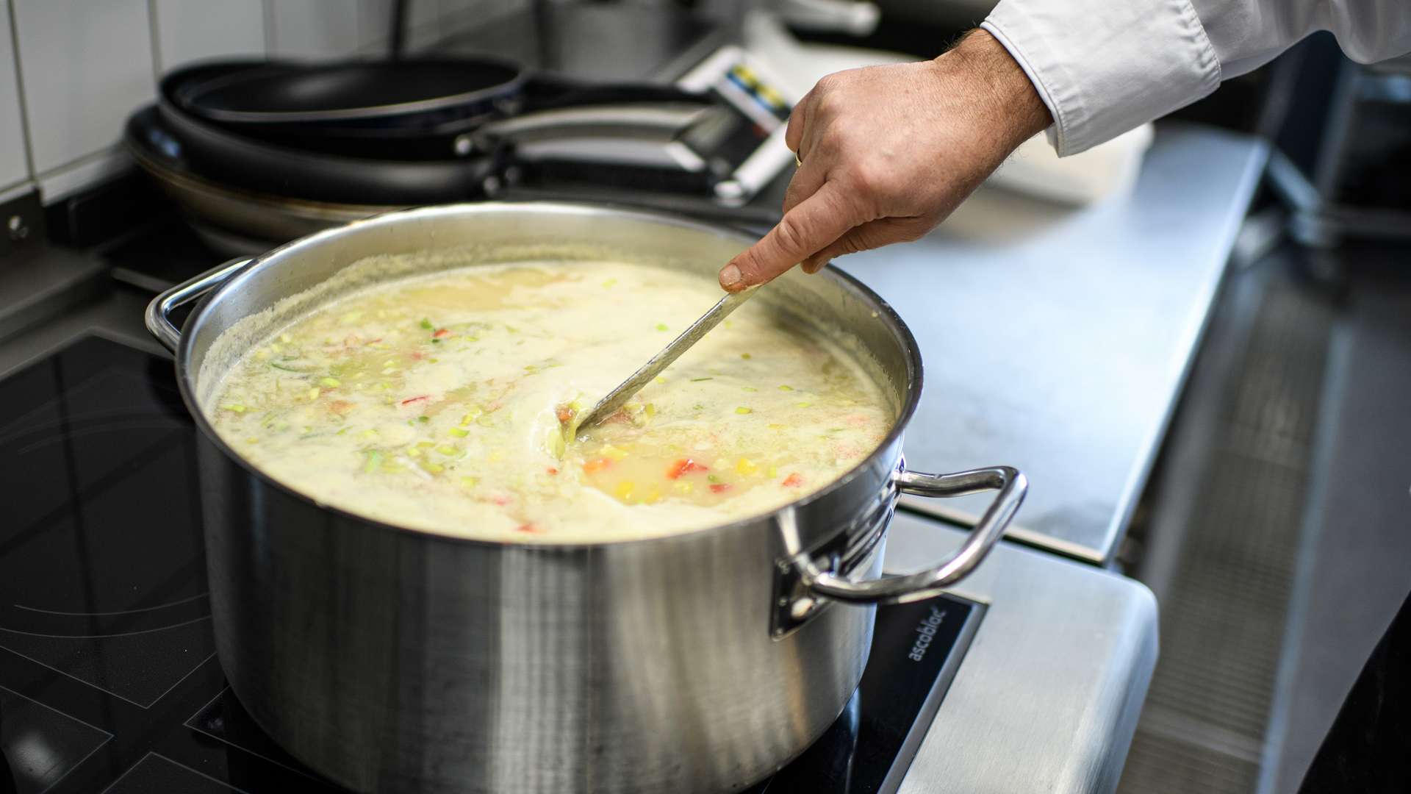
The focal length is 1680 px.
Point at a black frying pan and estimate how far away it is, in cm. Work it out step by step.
Location: (311, 165)
Endpoints: (127, 131), (483, 191)
Size in the image = √((483 − 127)² + (191 − 131)²) = 361 px
Real size ≈ 25.9 cm
Depth = focal length × real size ÷ size in the image = 1680 × 25.9 ÷ 361 = 120.5 cm
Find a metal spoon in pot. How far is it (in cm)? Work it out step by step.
Location: (665, 358)
Endpoints: (577, 427), (757, 286)
Size in the image = √((757 − 577)² + (427 − 286)²) = 229 px
Real size ≈ 13.1 cm
Depth = focal length × real size ÷ size in the image = 1680 × 13.1 ÷ 229 = 96.1 cm
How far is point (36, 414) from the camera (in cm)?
109.8
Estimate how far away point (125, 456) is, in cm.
106.6
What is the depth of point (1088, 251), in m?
1.502
